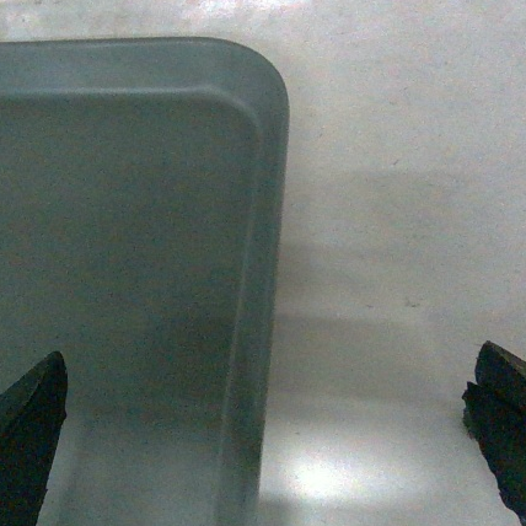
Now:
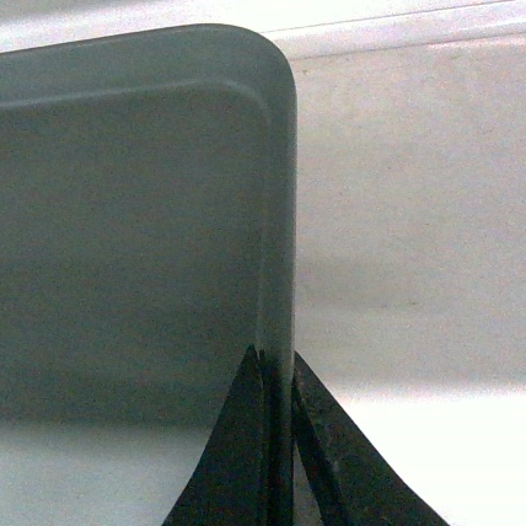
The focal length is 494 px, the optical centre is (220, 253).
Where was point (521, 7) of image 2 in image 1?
out of view
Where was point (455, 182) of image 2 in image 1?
[511, 114]
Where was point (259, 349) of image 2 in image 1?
on the gripper
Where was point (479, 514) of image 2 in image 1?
out of view
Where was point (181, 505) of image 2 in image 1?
on the gripper
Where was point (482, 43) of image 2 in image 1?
out of view
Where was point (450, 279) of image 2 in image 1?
[498, 261]
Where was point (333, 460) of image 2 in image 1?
on the gripper
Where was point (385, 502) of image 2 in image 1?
on the gripper
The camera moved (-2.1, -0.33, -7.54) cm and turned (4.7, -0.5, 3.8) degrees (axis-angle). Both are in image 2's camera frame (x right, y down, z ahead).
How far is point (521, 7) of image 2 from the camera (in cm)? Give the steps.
Match in image 1: out of view, so can't triangulate
Depth: about 26.5 cm
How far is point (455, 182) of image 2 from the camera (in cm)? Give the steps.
Match in image 1: (511, 114)
Lens distortion: small
Without the rotation = (511, 114) rotated by (-4.7, 0.5, -3.8) degrees = (502, 138)
Shift in x = 502 - 455 = 47 px
Pixels from centre = 502 - 220 = 282 px
Depth = (focal length * move right - pixels from centre * move ahead) / shift = (494 * (-2.1) - 282 * (-7.54)) / 47 = (-1037.4 - (-2126.28)) / 47 = 1088.88 / 47 = 23.2 cm
